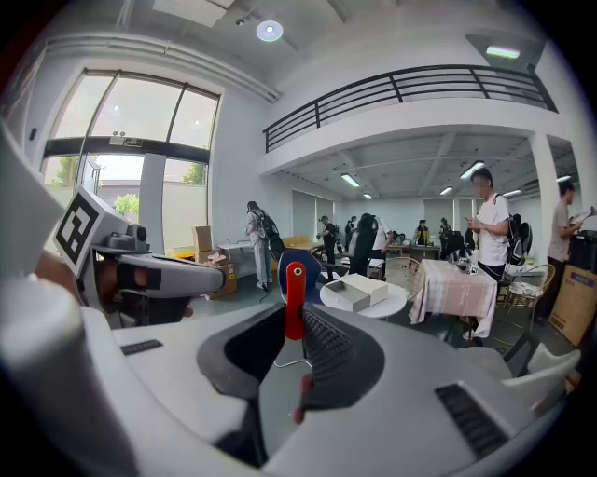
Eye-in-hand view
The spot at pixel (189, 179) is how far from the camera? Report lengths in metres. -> Around 2.419 metres.
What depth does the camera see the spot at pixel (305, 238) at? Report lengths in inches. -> 182.6 inches.
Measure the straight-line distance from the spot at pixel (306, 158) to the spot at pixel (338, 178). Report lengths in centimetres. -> Somewhere around 222.4 centimetres.
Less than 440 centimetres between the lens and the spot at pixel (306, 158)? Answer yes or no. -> yes
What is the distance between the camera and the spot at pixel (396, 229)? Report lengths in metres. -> About 5.296 metres from the camera.
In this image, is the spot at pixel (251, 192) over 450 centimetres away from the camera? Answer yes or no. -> no
